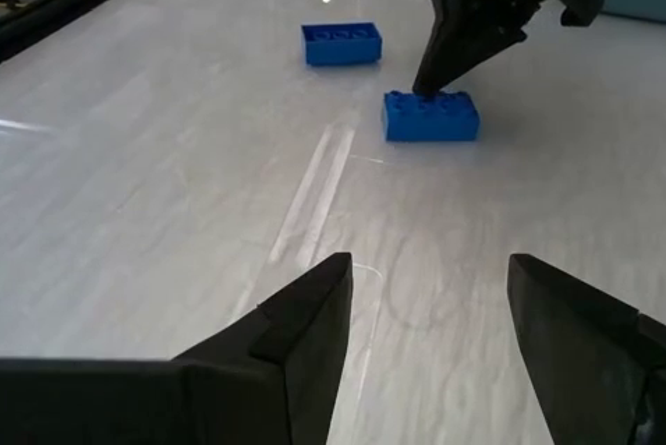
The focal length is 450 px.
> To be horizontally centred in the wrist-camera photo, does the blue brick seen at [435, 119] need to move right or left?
left
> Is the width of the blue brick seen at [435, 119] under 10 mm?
no
